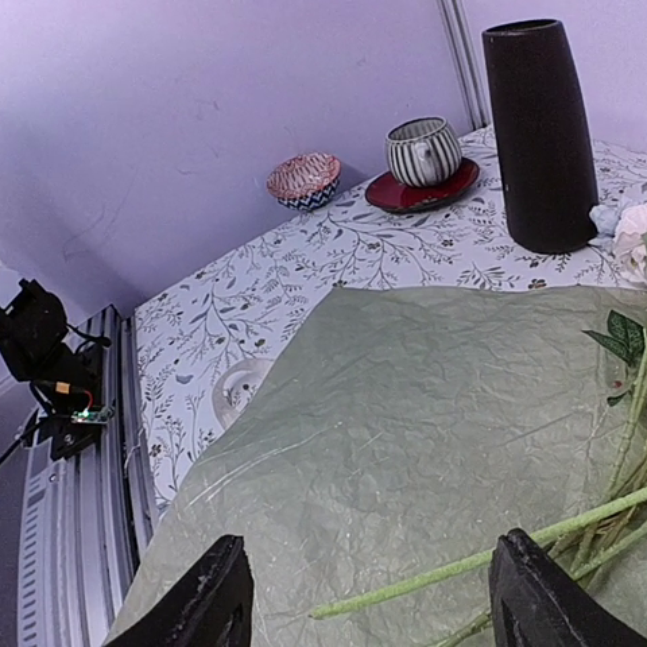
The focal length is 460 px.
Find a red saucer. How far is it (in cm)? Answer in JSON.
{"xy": [391, 196], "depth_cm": 60.0}
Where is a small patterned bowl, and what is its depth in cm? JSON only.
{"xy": [303, 182], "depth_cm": 66.5}
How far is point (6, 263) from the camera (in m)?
0.550
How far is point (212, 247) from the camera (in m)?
0.703
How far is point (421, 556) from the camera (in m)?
0.238
